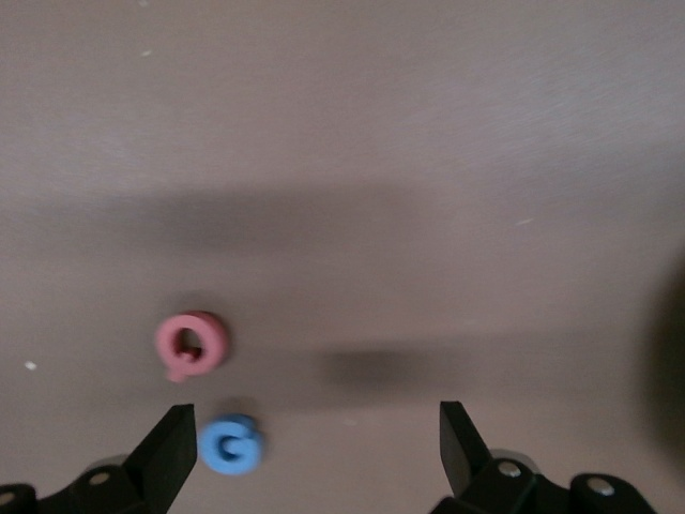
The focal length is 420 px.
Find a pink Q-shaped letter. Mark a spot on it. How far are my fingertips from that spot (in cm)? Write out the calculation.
Where the fingertips would meet: at (317, 409), depth: about 16.4 cm
Pink Q-shaped letter: at (184, 363), depth: about 20.8 cm
Ahead = object depth - fingertip depth = 20.8 - 16.4 = 4.4 cm
Right of the fingertips: about -7.0 cm
Down from the fingertips: about -0.7 cm
Total distance = sqrt(ahead^2 + right^2 + down^2) = sqrt(4.4^2 + (-7.0)^2 + (-0.7)^2) = 8.3 cm
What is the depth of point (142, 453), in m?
0.12
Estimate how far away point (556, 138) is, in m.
0.18
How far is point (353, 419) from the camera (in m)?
0.21
